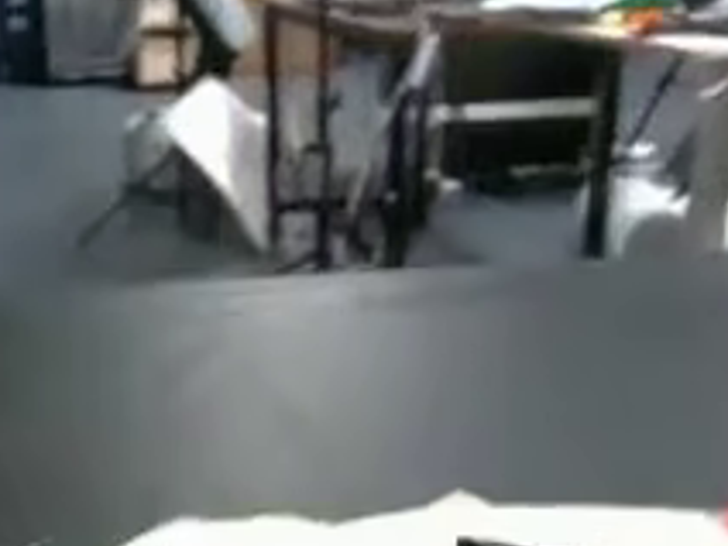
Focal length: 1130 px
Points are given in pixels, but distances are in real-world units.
1. Say how far the spot at pixel (x=49, y=183) is from the spot at pixel (x=430, y=276). A rough figure will do. Don't use digits.
Three hundred seventy-eight centimetres
2. Estimate the true distance between the spot at pixel (x=516, y=492) and the spot at pixel (x=269, y=60). A rough figure will do. Don't use digits.
Two hundred ninety-nine centimetres
3. Order the spot at pixel (x=516, y=492) and the spot at pixel (x=558, y=345) by distance to the camera: which is closest?
The spot at pixel (x=516, y=492)
4. What is the distance between the camera and the spot at pixel (x=163, y=341)? A rough figure will do. Don't use digits.
Sixty-one centimetres
5. What distance separates the spot at pixel (x=163, y=341) from the spot at pixel (x=558, y=345)? A rough figure will do. Don't use digits.
Twenty-one centimetres
6. I'd like the distance from the camera to the spot at pixel (x=49, y=183). A rough figure will do. Don't use digits.
Four hundred twenty-six centimetres
7. Which lies at the greater depth: the spot at pixel (x=156, y=183) or the spot at pixel (x=430, y=276)?
The spot at pixel (x=156, y=183)
8. What distance separates the spot at pixel (x=269, y=60) from the camera? A rough figure will do. Don't use digits.
Three hundred thirty-five centimetres
